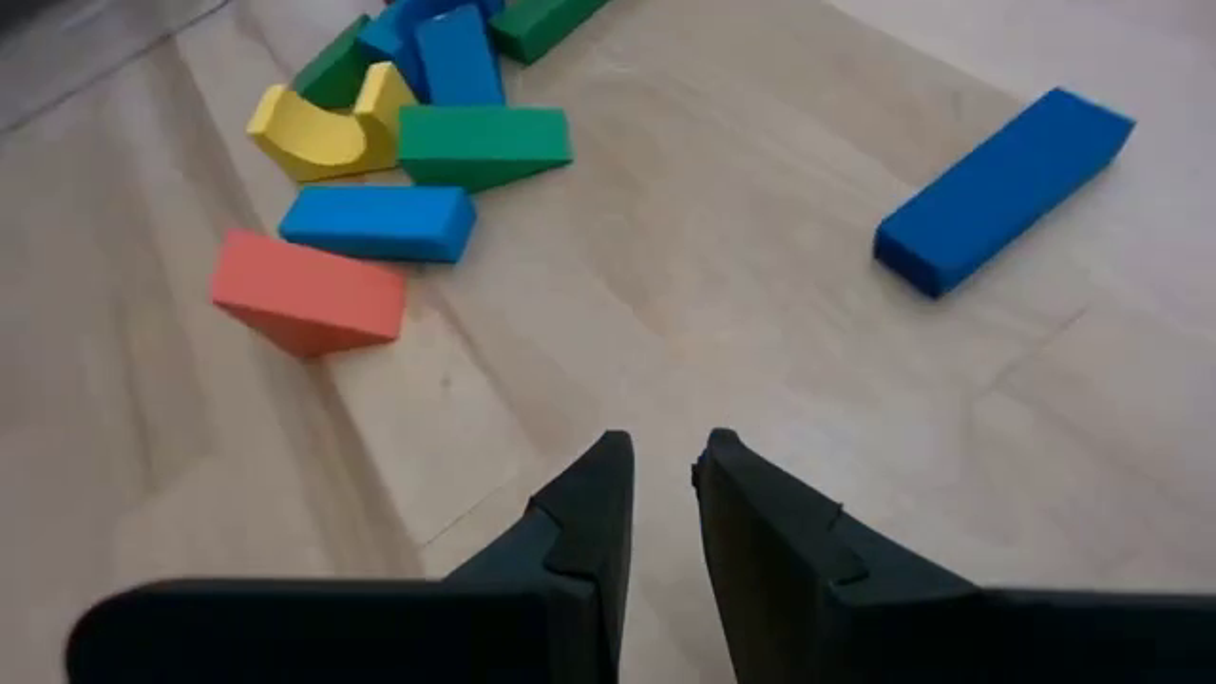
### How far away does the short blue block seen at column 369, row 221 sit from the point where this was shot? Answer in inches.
9 inches or so.

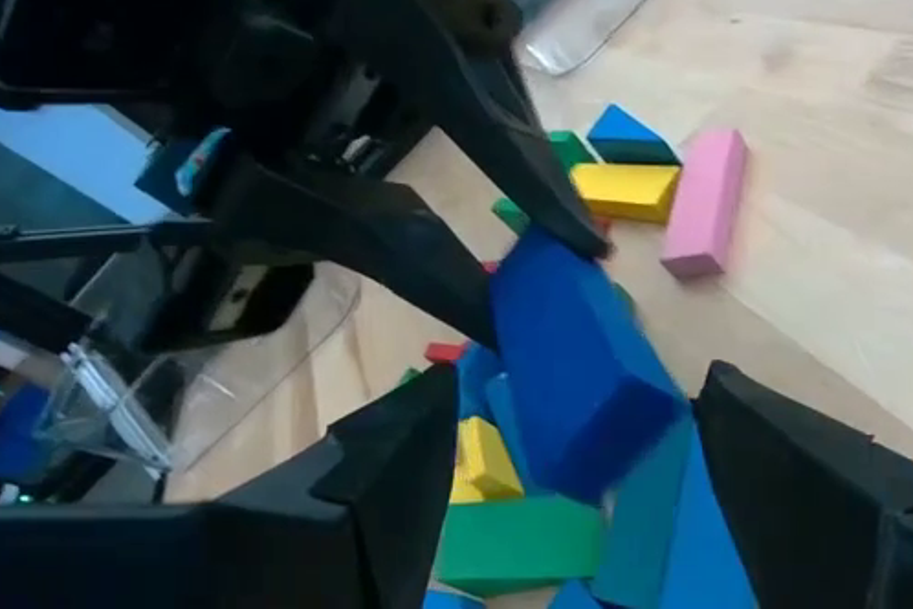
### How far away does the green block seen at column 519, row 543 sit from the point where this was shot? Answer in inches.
9 inches or so.

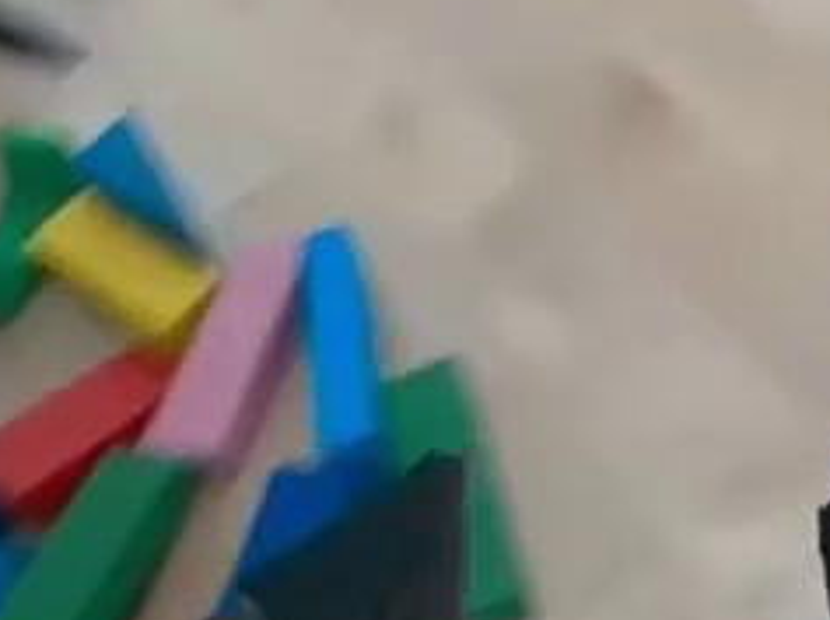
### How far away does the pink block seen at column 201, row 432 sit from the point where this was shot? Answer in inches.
12 inches or so.

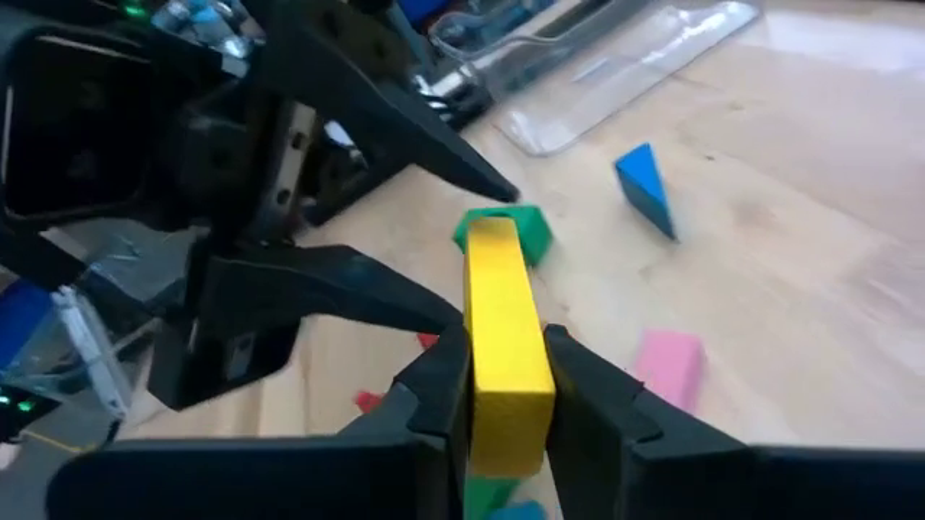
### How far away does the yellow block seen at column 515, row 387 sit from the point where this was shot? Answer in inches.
3 inches or so.

